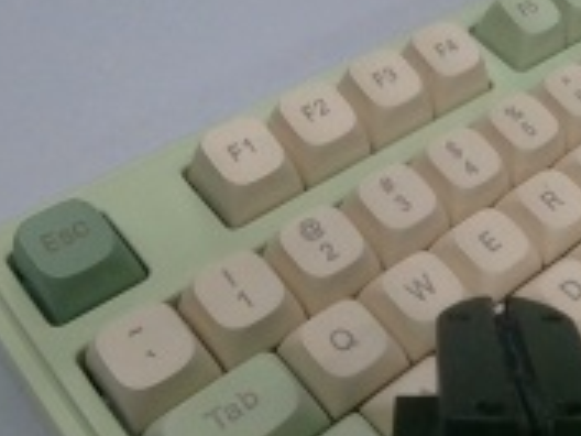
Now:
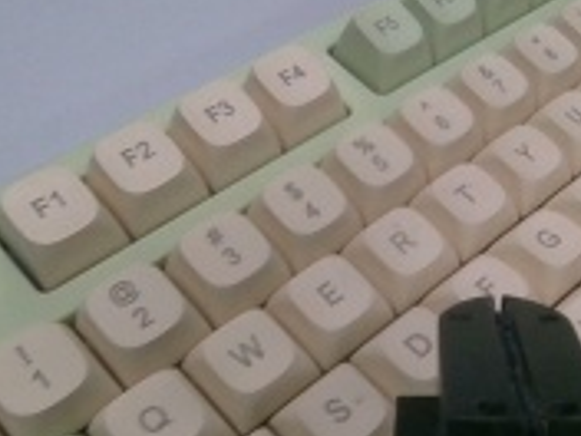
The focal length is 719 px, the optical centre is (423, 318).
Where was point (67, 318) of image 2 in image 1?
[259, 249]
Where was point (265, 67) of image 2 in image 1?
[422, 39]
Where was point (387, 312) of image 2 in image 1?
[538, 262]
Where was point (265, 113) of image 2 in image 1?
[424, 81]
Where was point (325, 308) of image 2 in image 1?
[486, 254]
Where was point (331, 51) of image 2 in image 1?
[472, 30]
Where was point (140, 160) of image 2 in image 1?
[317, 116]
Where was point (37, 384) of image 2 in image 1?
[242, 303]
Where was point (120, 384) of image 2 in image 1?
[305, 310]
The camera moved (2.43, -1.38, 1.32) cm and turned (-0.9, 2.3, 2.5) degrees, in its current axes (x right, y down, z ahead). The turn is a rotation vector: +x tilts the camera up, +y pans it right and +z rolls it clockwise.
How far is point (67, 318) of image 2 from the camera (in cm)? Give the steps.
Same point in image 1: (259, 249)
Lens distortion: small
Corrected for the turn = (259, 249) rotated by (0.9, -2.3, -2.5) degrees = (225, 245)
Parallax in x = 225 − 67 = 158 px
Pixels from centre = 225 − 423 = -198 px
Depth = (focal length × move right − pixels from centre × move ahead) / parallax = (719 × 2.43 − (-198) × 1.32) / 158 = (1747.17 − (-261.36)) / 158 = 2008.53 / 158 = 12.7 cm
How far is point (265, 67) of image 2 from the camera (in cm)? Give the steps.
Same point in image 1: (422, 39)
Lens distortion: small
Corrected for the turn = (422, 39) rotated by (0.9, -2.3, -2.5) degrees = (381, 27)
Parallax in x = 381 − 265 = 116 px
Pixels from centre = 381 − 423 = -42 px
Depth = (focal length × move right − pixels from centre × move ahead) / parallax = (719 × 2.43 − (-42) × 1.32) / 116 = (1747.17 − (-55.44)) / 116 = 1802.61 / 116 = 15.5 cm
